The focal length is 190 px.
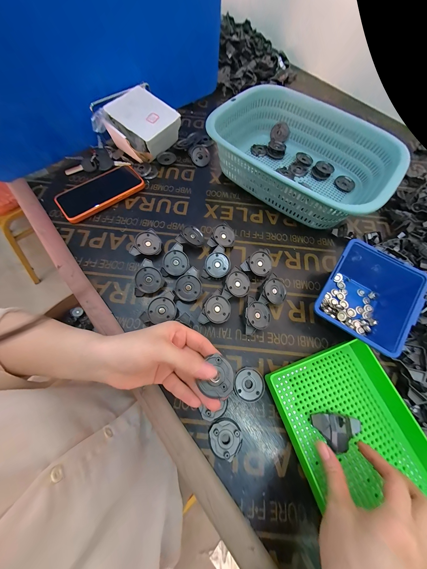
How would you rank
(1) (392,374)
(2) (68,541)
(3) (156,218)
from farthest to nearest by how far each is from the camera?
1. (3) (156,218)
2. (1) (392,374)
3. (2) (68,541)

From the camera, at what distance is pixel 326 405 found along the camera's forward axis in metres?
0.252

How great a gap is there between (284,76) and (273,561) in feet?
3.351

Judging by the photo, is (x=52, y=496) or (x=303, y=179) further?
(x=303, y=179)

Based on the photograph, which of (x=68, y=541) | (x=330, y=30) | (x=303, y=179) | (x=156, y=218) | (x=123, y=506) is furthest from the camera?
(x=330, y=30)

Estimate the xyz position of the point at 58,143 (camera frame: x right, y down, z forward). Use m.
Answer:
(-0.295, -0.268, 0.359)

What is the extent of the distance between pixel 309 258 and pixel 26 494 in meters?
0.452

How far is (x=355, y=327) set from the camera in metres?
0.302

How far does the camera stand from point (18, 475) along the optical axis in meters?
0.162

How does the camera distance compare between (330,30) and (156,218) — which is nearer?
(156,218)

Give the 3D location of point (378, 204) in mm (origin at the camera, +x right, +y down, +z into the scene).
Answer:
(255, -124, 292)

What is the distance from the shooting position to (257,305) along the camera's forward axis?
0.973ft

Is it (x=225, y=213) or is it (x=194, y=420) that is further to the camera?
(x=225, y=213)

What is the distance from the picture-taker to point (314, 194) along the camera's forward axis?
0.300 meters

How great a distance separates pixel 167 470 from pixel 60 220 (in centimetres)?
47.7

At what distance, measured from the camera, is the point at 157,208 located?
1.278 feet

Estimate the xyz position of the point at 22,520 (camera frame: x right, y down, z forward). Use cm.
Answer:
(-15.0, 18.6, 14.9)

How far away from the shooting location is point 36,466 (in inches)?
6.83

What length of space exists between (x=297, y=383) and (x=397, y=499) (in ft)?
0.391

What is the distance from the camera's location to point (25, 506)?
15.4 cm

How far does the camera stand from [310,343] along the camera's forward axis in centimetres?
29.7

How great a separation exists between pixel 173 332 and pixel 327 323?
24.9 cm

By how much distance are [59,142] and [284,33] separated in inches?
31.77
